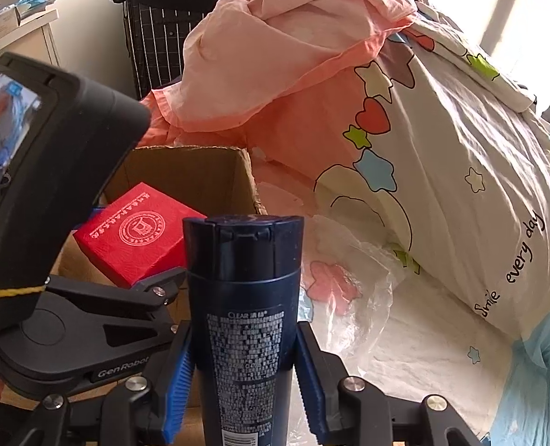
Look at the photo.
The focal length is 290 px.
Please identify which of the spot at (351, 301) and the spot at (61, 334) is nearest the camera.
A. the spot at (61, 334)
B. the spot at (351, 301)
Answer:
A
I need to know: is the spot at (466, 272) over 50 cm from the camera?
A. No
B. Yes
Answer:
A
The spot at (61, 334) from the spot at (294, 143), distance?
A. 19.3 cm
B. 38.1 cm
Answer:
B
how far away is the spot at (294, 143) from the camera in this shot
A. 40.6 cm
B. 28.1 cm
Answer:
A
